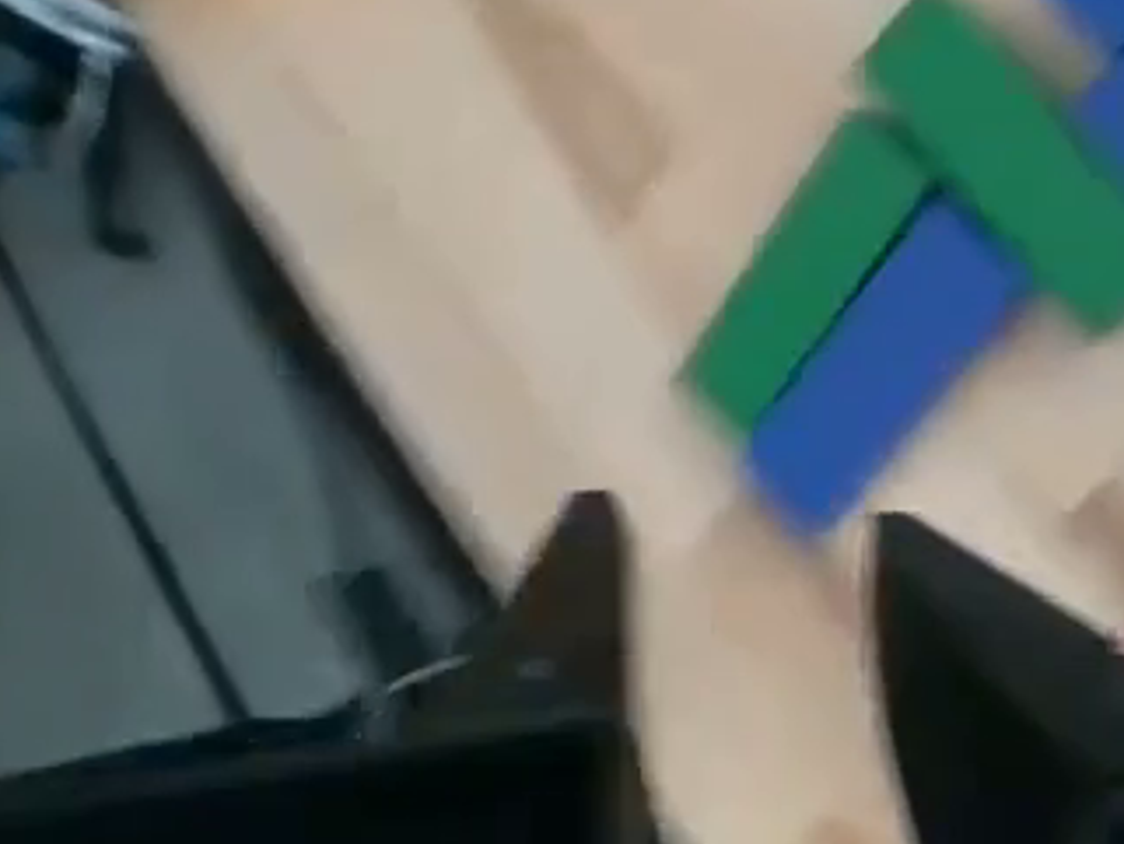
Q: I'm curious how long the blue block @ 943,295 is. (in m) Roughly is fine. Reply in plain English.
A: The actual length of the blue block @ 943,295 is close to 0.07 metres.
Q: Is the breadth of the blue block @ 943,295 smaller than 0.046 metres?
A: Yes
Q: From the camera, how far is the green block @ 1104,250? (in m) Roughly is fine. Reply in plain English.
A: The range from the camera to the green block @ 1104,250 is 0.21 metres.
